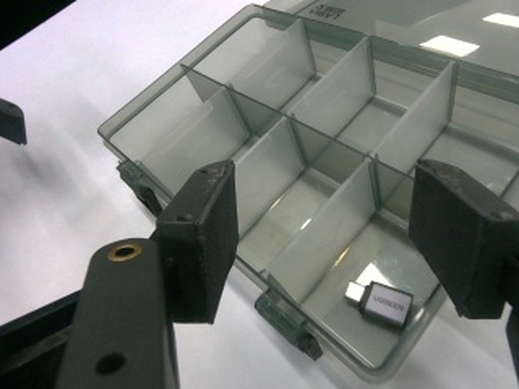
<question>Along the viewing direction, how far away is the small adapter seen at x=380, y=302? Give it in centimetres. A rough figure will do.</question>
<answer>14 cm.</answer>
